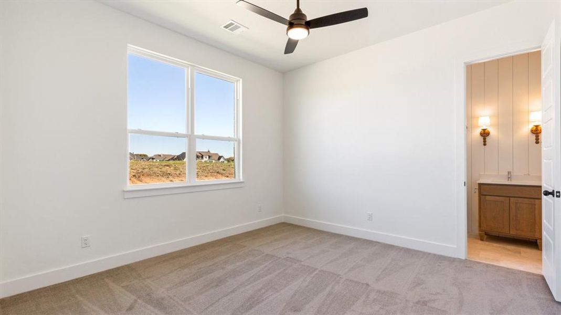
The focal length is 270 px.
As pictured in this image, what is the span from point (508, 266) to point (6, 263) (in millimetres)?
4964

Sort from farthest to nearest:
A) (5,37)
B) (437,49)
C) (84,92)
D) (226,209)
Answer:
(226,209) > (437,49) > (84,92) > (5,37)

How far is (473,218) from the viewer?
4.38m

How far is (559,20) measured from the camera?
2.19 m

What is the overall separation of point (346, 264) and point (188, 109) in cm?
290

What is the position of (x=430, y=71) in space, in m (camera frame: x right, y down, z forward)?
(1.93, -1.12, 3.46)

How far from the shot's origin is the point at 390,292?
2.41 m

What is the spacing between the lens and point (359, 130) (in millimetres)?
4160

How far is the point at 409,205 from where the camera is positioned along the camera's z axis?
3.63 meters

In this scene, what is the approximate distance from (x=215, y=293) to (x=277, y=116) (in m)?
3.45

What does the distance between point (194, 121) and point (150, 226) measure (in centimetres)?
153

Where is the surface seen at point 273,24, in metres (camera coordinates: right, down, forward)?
(-0.09, -1.65, 3.34)

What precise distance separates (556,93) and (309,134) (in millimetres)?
3150

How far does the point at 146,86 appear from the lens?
135 inches

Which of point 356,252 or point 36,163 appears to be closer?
point 36,163

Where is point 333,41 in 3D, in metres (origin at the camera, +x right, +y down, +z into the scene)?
(0.76, -1.66, 3.83)

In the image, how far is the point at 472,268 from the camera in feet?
9.53

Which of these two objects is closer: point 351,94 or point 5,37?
point 5,37

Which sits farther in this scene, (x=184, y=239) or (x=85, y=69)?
(x=184, y=239)

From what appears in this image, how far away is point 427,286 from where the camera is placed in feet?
8.25

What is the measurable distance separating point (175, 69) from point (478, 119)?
4729mm

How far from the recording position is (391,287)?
249 cm

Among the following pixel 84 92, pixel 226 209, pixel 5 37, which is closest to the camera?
pixel 5 37
